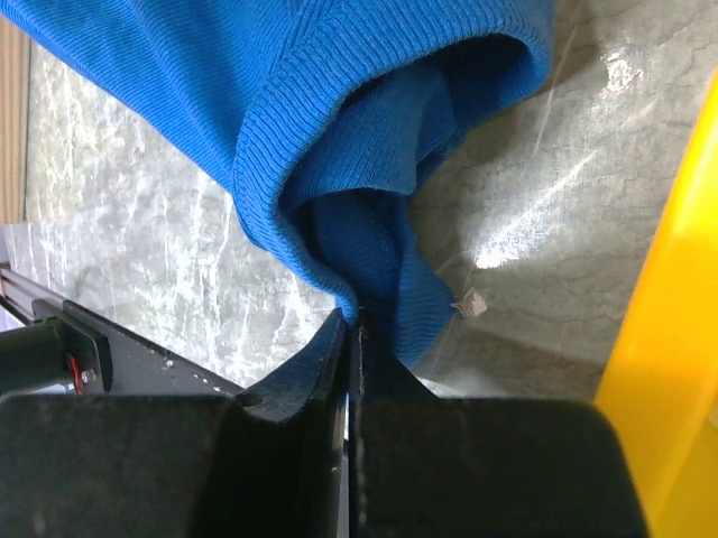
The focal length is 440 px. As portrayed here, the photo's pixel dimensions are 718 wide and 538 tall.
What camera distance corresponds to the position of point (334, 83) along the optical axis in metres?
0.09

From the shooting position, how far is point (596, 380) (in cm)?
11.9

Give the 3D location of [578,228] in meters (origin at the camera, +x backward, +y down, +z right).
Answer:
(-0.115, -0.010, 0.055)

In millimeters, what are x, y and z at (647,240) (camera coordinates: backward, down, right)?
(-105, -6, 67)

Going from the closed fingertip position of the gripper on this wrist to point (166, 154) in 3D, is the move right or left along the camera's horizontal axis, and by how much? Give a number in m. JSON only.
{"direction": "left", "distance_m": 0.111}

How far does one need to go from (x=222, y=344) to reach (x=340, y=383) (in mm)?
182

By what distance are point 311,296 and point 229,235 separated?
0.06 meters

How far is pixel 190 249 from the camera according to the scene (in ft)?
0.83

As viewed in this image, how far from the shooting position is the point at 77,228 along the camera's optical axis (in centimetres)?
37.7

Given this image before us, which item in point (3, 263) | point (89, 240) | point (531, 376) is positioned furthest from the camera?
point (3, 263)

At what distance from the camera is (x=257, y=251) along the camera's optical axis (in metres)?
0.21

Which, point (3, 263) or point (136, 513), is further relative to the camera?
point (3, 263)

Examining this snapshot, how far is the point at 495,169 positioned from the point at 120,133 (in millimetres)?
264

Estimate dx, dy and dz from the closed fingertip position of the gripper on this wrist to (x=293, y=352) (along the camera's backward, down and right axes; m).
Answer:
(-0.057, 0.022, -0.030)

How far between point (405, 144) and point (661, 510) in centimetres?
8.2

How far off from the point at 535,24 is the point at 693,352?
70 mm

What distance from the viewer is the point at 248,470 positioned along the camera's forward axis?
4.0cm

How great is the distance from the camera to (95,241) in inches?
13.92

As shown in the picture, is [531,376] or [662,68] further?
[531,376]

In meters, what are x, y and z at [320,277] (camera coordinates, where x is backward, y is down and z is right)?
(-0.116, 0.003, -0.013)

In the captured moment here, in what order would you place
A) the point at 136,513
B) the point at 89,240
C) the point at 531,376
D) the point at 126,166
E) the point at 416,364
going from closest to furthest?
the point at 136,513 → the point at 531,376 → the point at 416,364 → the point at 126,166 → the point at 89,240

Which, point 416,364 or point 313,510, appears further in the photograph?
point 416,364

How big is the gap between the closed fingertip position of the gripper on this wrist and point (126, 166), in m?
0.23

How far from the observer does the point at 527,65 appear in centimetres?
10.3

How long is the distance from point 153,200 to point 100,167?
0.277 ft

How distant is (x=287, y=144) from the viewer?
0.09 m

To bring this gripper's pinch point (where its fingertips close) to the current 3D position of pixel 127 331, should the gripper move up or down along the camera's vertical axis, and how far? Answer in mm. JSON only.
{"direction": "down", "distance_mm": 32}
